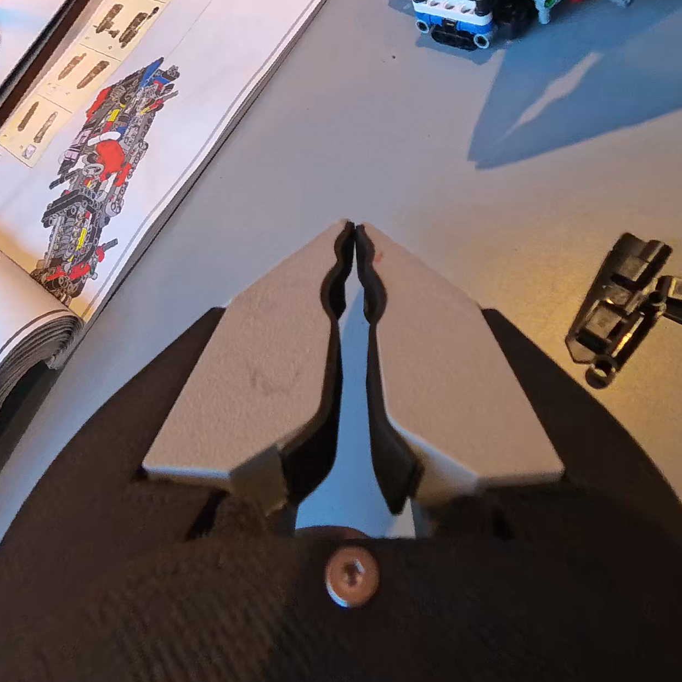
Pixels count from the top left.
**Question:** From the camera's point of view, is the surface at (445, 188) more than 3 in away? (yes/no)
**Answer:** yes

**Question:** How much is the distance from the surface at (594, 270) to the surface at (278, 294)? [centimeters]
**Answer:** 11.4 cm

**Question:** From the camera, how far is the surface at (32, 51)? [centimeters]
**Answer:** 33.5 cm

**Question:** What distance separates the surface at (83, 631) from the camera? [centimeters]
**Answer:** 5.2 cm

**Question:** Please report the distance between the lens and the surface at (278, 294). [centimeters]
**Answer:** 10.0 cm

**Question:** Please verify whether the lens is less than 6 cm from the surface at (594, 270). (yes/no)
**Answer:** no

